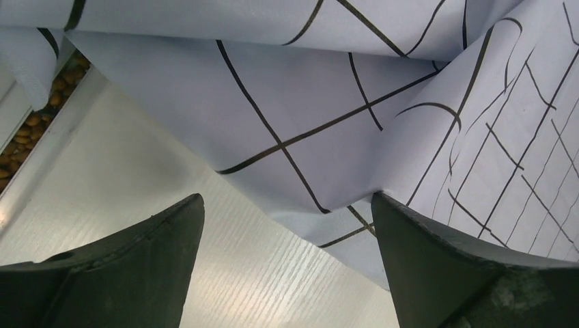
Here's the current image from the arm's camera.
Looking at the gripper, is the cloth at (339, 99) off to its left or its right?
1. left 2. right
2.
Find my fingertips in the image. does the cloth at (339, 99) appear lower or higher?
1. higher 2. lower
1.
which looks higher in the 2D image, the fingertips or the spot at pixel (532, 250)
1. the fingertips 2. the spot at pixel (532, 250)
1.
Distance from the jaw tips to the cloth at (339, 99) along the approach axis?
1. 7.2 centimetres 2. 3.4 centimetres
1.
